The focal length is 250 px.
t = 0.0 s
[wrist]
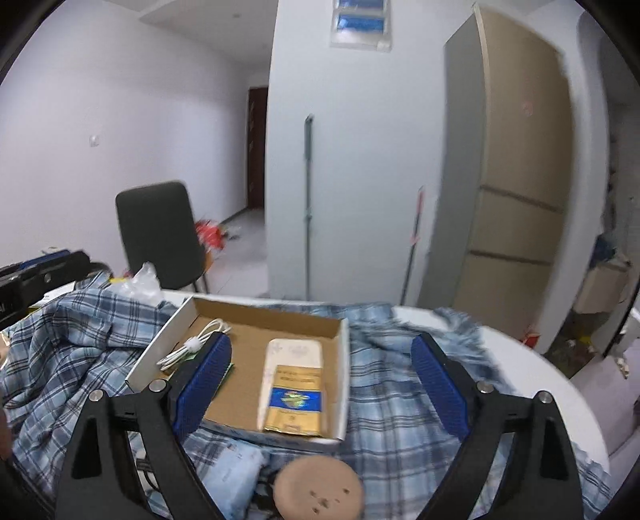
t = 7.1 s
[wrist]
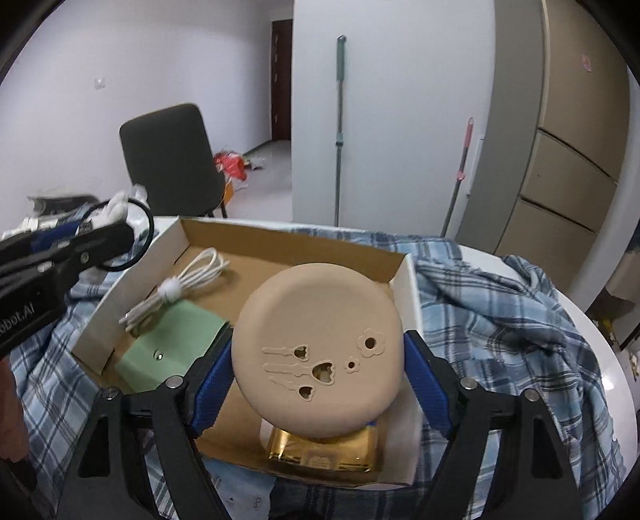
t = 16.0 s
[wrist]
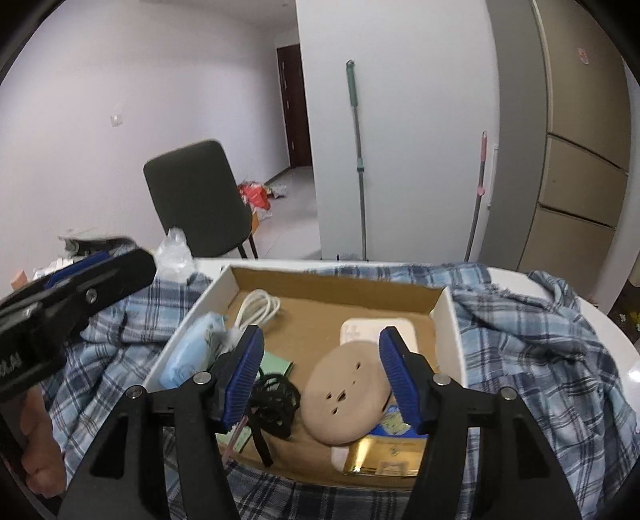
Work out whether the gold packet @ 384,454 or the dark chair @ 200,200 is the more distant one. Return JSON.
{"result": "dark chair"}
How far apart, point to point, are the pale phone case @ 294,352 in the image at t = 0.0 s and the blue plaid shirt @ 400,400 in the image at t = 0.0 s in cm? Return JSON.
{"result_cm": 15.0}
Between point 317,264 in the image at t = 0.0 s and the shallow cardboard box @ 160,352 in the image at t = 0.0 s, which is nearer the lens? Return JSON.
{"result": "shallow cardboard box @ 160,352 in the image at t = 0.0 s"}
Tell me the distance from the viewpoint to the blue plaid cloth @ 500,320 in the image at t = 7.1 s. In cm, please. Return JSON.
{"result_cm": 16.9}
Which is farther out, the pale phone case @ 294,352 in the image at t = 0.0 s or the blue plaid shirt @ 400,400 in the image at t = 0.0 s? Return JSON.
{"result": "pale phone case"}
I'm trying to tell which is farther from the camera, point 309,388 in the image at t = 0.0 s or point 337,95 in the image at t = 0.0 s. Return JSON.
{"result": "point 337,95 in the image at t = 0.0 s"}
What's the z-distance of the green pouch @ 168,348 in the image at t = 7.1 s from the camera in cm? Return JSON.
{"result_cm": 15.8}
